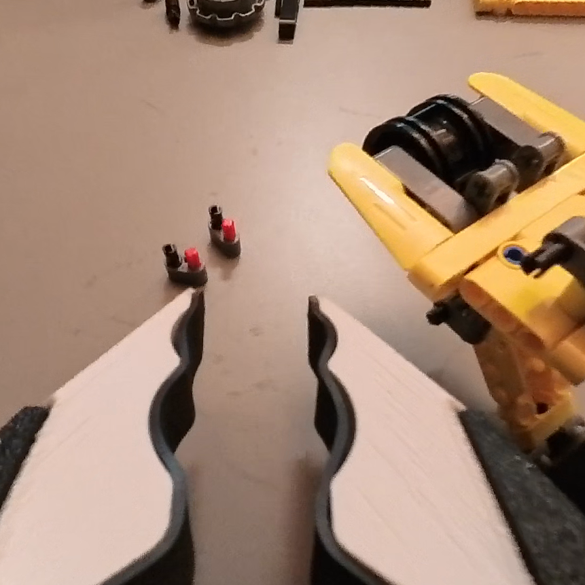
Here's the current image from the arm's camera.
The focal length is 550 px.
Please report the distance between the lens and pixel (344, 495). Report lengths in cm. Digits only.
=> 7.6
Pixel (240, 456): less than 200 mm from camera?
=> Yep.
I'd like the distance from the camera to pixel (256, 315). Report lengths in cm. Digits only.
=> 20.0
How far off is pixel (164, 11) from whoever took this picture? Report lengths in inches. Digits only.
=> 12.0
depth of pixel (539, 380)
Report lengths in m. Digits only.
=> 0.158
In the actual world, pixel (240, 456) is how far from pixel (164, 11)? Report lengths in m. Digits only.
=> 0.246
